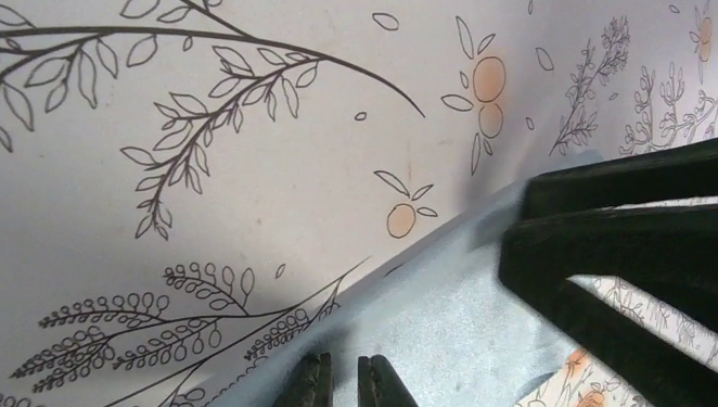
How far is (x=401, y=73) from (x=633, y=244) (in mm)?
56

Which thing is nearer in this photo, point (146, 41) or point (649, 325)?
point (146, 41)

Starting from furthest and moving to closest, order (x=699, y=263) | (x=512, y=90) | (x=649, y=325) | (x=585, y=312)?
(x=649, y=325), (x=512, y=90), (x=585, y=312), (x=699, y=263)

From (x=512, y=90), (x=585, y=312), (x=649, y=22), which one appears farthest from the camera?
(x=649, y=22)

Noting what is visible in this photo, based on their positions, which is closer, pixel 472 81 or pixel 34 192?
pixel 34 192

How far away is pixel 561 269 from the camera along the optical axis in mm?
102

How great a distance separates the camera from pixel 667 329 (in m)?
0.225

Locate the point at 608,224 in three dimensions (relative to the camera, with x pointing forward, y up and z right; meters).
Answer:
(0.094, -0.004, 0.049)

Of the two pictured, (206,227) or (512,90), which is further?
(512,90)

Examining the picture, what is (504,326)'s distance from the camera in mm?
137

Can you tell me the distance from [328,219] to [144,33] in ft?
0.150

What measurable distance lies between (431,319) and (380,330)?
16 mm

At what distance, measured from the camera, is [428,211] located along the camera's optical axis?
0.111 meters

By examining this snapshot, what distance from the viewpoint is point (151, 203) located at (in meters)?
0.072

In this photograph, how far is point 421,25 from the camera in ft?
0.331

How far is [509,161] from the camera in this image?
0.418 feet

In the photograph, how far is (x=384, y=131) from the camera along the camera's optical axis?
0.325 ft

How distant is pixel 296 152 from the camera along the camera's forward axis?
0.087 m

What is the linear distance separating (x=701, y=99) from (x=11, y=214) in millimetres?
243

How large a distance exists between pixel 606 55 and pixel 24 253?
161 mm

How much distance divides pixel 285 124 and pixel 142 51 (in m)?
0.026

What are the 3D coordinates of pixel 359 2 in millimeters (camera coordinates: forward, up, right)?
(90, 38, 0)

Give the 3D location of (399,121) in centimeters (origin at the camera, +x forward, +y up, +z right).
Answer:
(10.1, 1.8, 0.8)
